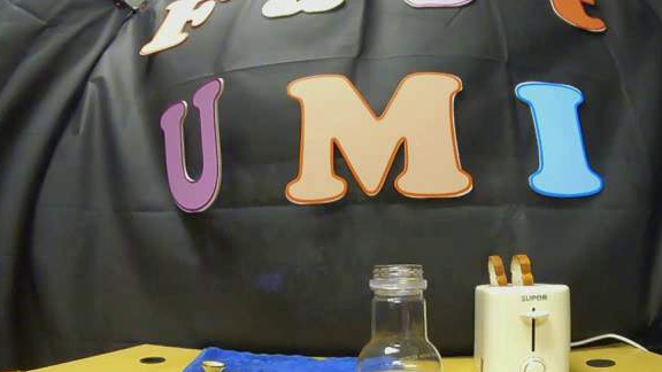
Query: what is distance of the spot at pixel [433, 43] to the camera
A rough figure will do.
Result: 81cm.
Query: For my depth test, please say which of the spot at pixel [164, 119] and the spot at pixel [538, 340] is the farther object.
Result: The spot at pixel [164, 119] is deeper.
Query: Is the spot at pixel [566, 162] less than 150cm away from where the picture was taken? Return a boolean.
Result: true
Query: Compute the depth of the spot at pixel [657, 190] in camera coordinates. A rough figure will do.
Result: It's about 58cm away.
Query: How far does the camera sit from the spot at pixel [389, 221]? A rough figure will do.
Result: About 71cm.
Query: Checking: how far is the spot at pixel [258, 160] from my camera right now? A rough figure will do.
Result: Depth: 81cm.
